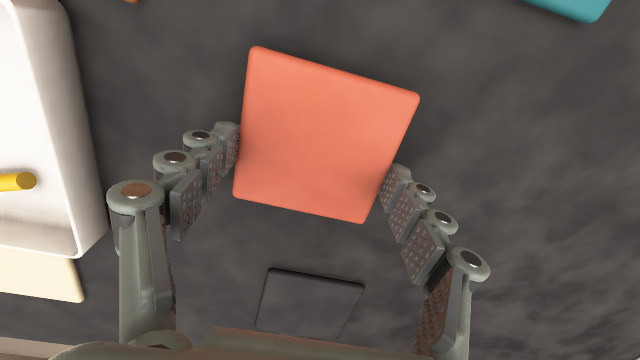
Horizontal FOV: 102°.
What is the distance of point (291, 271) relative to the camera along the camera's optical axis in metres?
0.227

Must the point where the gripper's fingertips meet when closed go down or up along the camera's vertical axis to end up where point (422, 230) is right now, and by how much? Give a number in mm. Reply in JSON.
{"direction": "down", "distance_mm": 27}

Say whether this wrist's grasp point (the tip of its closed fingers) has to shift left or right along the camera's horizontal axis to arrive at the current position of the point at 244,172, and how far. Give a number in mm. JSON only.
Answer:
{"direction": "left", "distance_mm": 41}

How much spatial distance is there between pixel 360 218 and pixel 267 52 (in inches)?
4.40

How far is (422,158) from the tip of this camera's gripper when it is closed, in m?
0.077

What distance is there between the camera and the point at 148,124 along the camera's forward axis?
162mm

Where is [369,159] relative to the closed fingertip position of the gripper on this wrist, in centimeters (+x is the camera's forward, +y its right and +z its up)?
(0.1, 3.3, 0.6)

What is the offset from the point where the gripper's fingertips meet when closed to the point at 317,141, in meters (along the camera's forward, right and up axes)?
(-0.005, 0.002, 0.015)

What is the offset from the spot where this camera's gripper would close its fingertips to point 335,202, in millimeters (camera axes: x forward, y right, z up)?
(16, 14, -21)

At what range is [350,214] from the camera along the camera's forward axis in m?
0.171

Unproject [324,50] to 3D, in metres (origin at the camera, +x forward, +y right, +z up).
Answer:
(0.141, 0.002, 0.070)

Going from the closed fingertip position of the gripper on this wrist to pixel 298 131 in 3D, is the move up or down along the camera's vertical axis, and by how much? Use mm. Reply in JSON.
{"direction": "up", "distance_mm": 20}

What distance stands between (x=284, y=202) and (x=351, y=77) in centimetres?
8.4

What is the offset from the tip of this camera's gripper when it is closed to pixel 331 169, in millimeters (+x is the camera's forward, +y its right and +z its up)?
(4, 11, 0)

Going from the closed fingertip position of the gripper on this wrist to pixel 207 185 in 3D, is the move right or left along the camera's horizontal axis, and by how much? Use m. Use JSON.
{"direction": "left", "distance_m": 0.045}

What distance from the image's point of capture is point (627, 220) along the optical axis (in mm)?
202

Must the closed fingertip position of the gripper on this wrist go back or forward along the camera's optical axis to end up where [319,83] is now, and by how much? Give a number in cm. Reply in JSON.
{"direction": "back", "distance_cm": 2.0}

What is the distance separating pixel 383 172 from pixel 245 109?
86 mm

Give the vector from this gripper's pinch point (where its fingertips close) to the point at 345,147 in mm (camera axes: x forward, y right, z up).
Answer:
(-3, 18, 12)

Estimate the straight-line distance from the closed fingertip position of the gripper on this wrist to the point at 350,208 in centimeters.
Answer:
3.9
